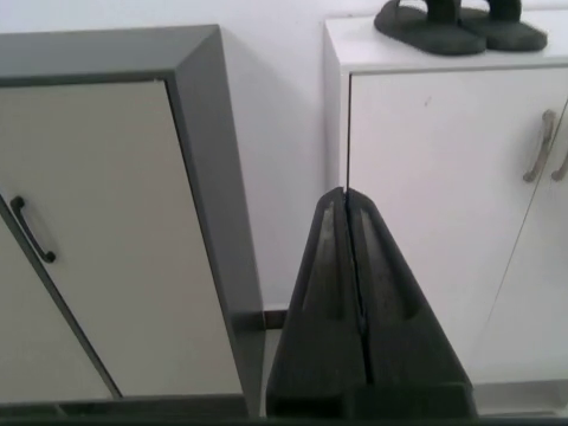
Input: Give me the depth of the dark cabinet at pixel (77, 213).
Output: It's roughly 57.3 cm from the lens.
Input: Tell me the distance from the viewpoint to pixel (219, 309).
Output: Close to 69.6 cm.
Input: In this picture, how far from the camera is pixel (162, 243)?
Output: Estimated at 60.2 cm.
